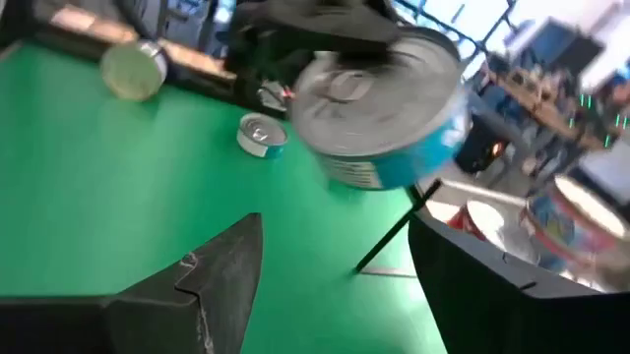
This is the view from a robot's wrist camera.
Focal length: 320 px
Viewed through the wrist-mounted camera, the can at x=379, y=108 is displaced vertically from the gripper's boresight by 0.03 m up.
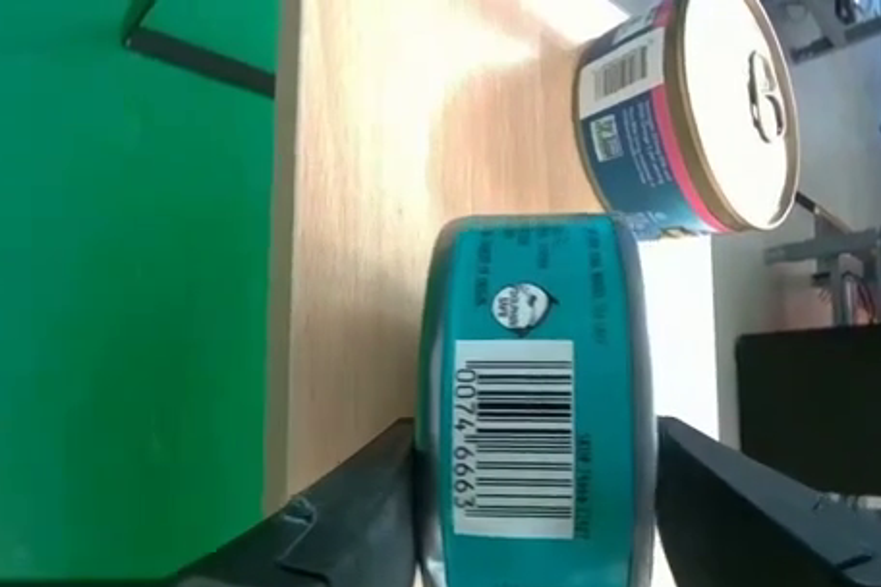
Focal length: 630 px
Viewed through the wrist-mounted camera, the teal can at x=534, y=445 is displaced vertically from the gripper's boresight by 0.01 m up.
